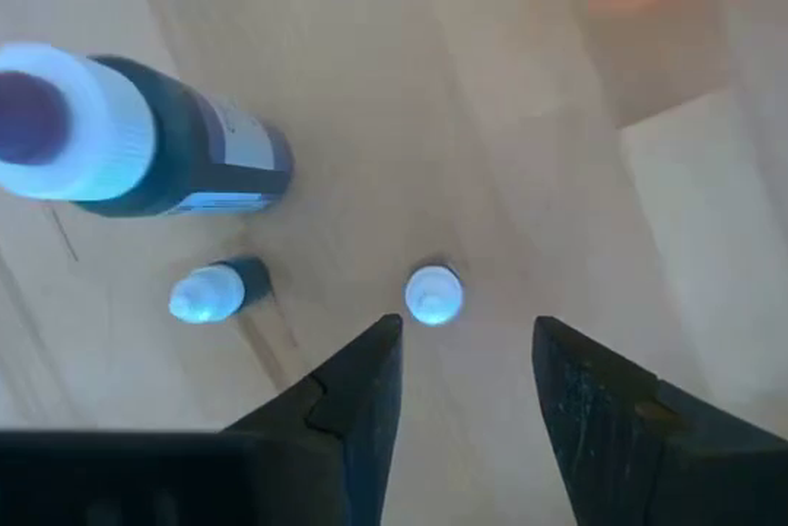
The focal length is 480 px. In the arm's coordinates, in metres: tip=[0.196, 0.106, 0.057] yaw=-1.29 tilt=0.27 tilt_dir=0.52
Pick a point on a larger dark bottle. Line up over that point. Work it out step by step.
Larger dark bottle: pixel (132, 139)
Going straight down, the gripper lands at: (465, 295)
Gap right in the picture: about -0.062 m
Gap up in the picture: about 0.044 m
Picture right, in the arm's axes = (cos(yaw), sin(yaw)) = (cos(-1.29), sin(-1.29)) = (0.277, -0.961)
Picture up, in the arm's axes = (-sin(yaw), cos(yaw)) = (0.961, 0.277)
Move = gap right * picture right + gap up * picture up = -0.062 * (0.277, -0.961) + 0.044 * (0.961, 0.277) = (0.025, 0.072) m
Goal = tip + move = (0.196, 0.106) + (0.025, 0.072) = (0.221, 0.178) m
Length of the move = sqrt(0.025^2 + 0.072^2) = 0.076 m
Lined up already (within 0.02 m)? 0.076 >= 0.02, so no
